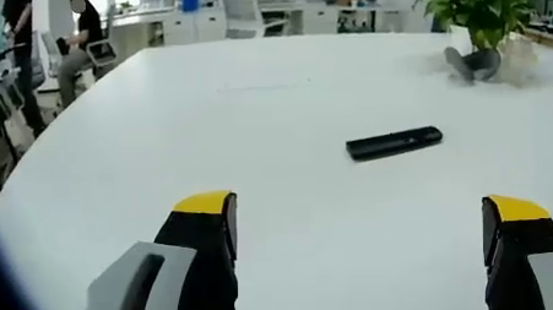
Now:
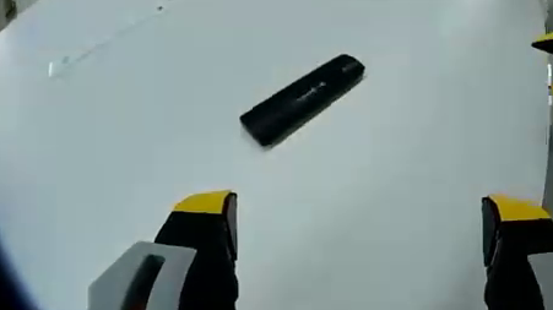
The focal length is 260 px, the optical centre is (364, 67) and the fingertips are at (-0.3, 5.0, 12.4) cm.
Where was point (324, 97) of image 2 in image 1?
[409, 146]
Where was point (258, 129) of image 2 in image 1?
[356, 151]
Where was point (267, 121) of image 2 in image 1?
[364, 148]
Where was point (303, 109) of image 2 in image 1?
[391, 148]
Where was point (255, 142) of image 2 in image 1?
[351, 158]
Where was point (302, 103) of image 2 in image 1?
[391, 145]
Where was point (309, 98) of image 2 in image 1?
[399, 144]
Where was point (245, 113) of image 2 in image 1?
[351, 141]
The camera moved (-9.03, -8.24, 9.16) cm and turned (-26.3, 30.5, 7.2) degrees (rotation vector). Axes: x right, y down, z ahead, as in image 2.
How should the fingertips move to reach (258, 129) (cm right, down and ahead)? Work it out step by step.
Match in image 1: (356, 151)
Lens distortion: small
With the camera's turn undone = (356, 151) rotated by (26.3, -30.5, -7.2) degrees = (206, 40)
Disparity in y = 40 - 129 = -89 px
Pixels from centre = 40 - 67 = -27 px
Depth = (focal length * move down - pixels from centre * move ahead) / disparity = (260 * (-8.24) - (-27) * 9.16) / (-89) = (-2142.4 - (-247.32)) / (-89) = -1895.08 / (-89) = 21.3 cm
Right of the camera ≈ -9.5 cm
Down from the camera ≈ 5.5 cm
Offset = (right, down, depth) - fingertips = (-9.5, 5.5, 21.3) - (-0.3, 5.0, 12.4) = (-9.2, 0.5, 8.9) cm
Between the fingers? no
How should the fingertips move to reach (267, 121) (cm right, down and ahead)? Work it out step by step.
Match in image 1: (364, 148)
Lens distortion: small
With the camera's turn undone = (364, 148) rotated by (26.3, -30.5, -7.2) degrees = (216, 35)
Disparity in y = 35 - 121 = -86 px
Pixels from centre = 35 - 67 = -32 px
Depth = (focal length * move down - pixels from centre * move ahead) / disparity = (260 * (-8.24) - (-32) * 9.16) / (-86) = (-2142.4 - (-293.12)) / (-86) = -1849.28 / (-86) = 21.5 cm
Right of the camera ≈ -8.6 cm
Down from the camera ≈ 4.8 cm
Offset = (right, down, depth) - fingertips = (-8.6, 4.8, 21.5) - (-0.3, 5.0, 12.4) = (-8.3, -0.2, 9.1) cm
Between the fingers? no
